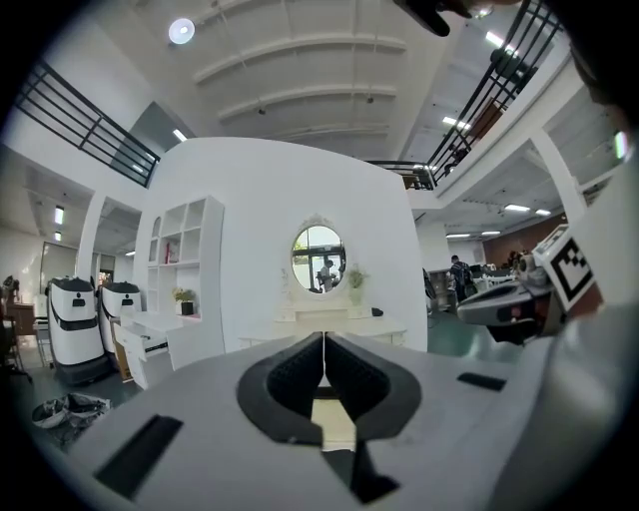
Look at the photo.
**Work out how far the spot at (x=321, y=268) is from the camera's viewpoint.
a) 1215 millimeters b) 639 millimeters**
a) 1215 millimeters

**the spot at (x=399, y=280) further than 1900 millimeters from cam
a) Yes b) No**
b) No

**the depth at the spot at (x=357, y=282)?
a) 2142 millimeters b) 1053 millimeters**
b) 1053 millimeters

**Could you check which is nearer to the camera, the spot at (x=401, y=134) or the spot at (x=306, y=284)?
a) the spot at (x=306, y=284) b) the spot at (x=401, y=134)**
a) the spot at (x=306, y=284)

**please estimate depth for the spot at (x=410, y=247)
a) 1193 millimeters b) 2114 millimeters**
a) 1193 millimeters

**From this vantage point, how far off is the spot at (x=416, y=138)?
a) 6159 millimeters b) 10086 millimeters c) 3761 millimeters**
c) 3761 millimeters

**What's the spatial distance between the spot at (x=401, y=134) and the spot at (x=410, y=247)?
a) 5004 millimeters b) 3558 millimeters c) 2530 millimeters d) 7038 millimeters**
a) 5004 millimeters

